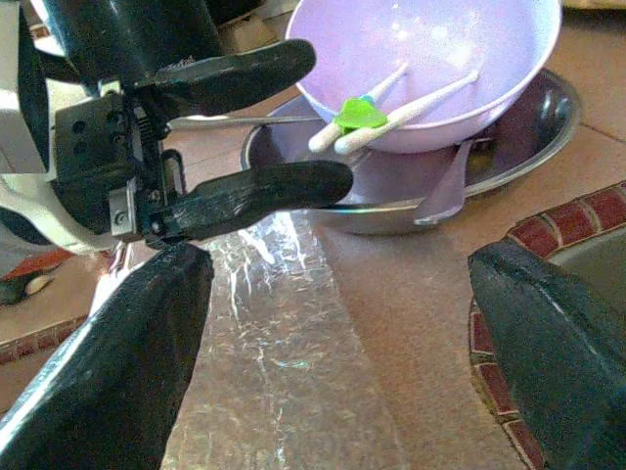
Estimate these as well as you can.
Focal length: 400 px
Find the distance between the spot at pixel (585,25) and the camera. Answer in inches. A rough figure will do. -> 12
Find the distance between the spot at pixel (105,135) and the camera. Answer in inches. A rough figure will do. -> 6
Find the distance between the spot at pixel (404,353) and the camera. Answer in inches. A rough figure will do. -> 6
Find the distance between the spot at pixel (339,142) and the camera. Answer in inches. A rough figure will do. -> 6
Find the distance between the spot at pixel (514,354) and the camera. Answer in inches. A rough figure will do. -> 3
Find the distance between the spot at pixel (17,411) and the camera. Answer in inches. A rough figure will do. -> 2
